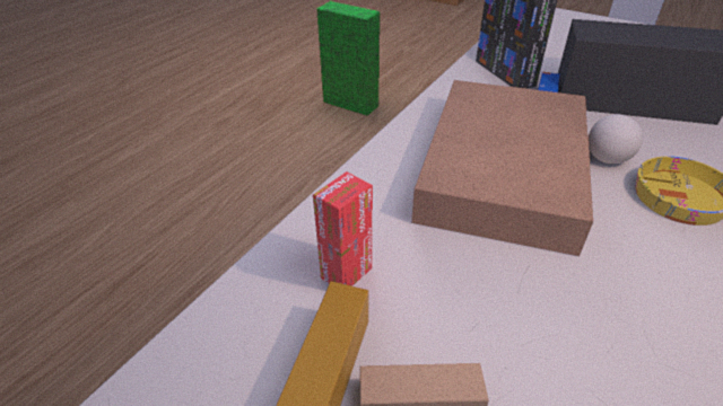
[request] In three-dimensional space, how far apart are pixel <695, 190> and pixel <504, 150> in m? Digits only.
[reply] 0.213
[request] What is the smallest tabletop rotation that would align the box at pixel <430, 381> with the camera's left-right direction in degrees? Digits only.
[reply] 1
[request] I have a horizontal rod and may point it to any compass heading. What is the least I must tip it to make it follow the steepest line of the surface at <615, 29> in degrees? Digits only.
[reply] 0
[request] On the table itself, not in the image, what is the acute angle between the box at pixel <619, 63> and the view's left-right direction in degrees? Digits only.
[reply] 14
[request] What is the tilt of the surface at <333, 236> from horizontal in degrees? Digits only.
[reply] 90
